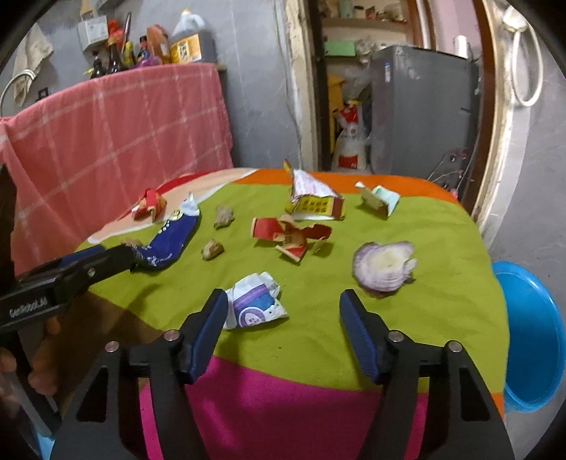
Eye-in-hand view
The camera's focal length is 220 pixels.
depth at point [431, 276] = 0.132 meters
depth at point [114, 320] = 0.131 meters
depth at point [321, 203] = 0.209 meters
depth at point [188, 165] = 0.448 meters
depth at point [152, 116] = 0.316 meters
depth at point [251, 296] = 0.128 meters
